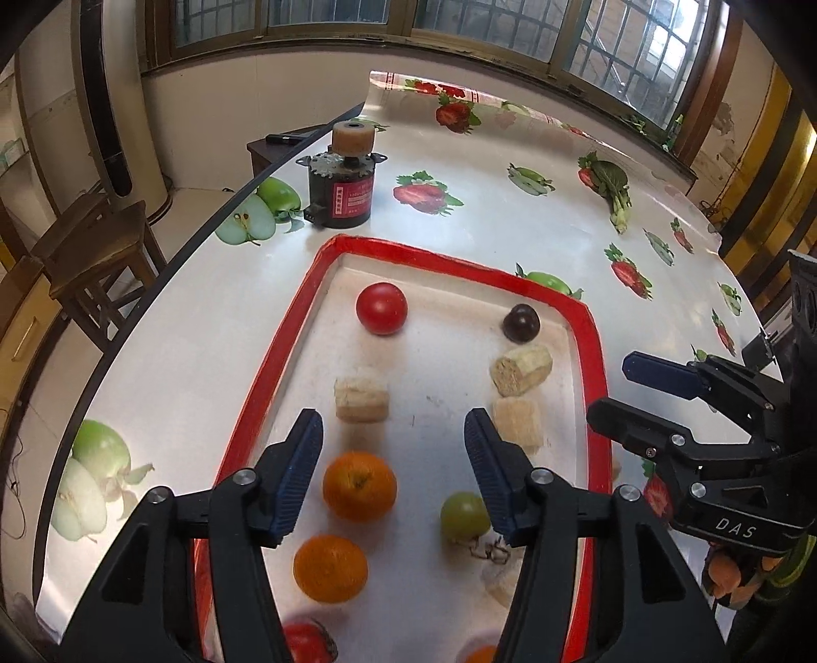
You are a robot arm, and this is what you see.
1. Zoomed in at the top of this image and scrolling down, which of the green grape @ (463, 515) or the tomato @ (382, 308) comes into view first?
the tomato
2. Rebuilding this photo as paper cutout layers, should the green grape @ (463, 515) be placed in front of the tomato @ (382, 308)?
yes
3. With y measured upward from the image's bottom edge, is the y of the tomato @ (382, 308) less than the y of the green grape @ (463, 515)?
no
